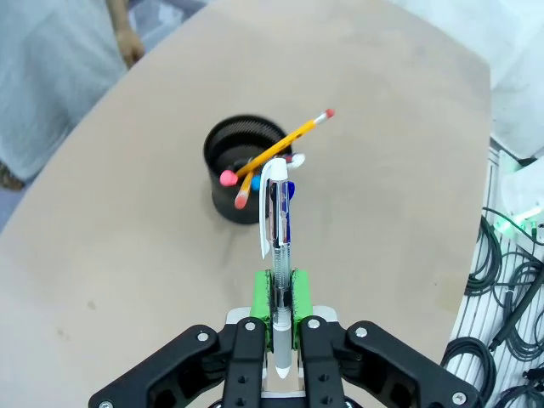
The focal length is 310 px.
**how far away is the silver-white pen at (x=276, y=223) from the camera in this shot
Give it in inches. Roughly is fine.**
Approximately 5 in.

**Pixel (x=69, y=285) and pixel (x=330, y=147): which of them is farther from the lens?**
Pixel (x=330, y=147).

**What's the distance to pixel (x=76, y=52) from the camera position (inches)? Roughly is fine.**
Approximately 16 in.

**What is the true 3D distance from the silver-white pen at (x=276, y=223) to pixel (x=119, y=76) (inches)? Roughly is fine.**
Approximately 23 in.

